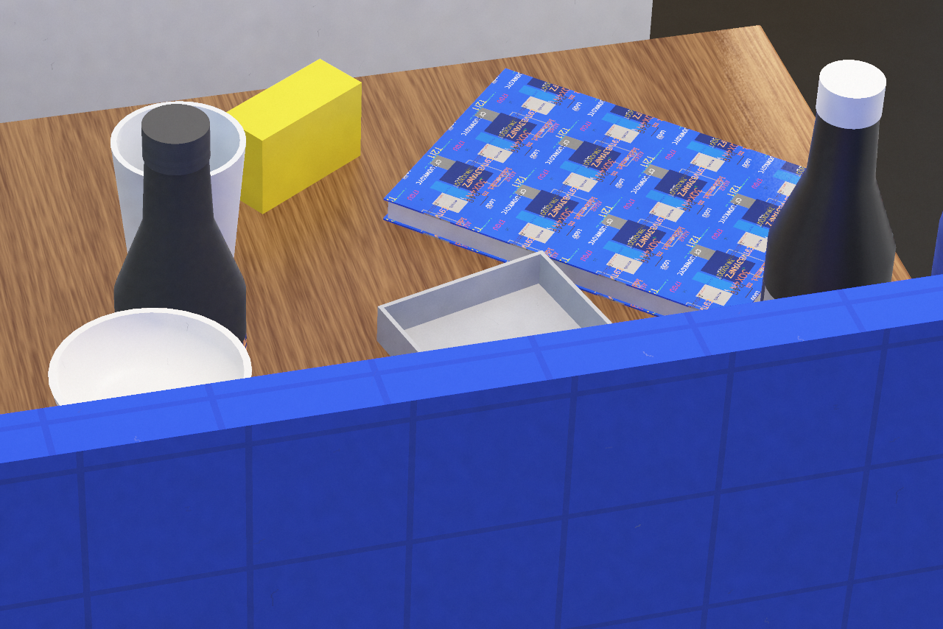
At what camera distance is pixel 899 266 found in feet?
5.852

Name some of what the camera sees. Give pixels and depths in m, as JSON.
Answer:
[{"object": "block", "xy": [298, 133], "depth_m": 1.791}]

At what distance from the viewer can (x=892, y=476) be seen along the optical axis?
3.302 ft

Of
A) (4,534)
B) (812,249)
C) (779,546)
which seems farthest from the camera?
(812,249)

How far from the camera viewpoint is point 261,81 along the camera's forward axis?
84.65 inches

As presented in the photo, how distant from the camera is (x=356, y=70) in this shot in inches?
85.24

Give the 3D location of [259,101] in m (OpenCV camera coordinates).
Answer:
(-0.113, -0.114, 1.796)

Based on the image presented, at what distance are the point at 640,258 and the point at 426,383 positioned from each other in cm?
82.4

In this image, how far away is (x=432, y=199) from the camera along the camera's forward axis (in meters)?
1.791

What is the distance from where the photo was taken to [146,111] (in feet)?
5.521

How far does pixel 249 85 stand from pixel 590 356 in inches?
48.03

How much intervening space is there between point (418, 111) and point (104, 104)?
324mm

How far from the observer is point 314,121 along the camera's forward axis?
1796 millimetres

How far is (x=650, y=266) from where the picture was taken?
1.752m

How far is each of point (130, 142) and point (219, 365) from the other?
1.127 ft

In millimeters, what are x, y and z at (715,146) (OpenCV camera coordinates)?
(133, -92, 1837)

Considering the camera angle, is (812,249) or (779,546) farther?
(812,249)
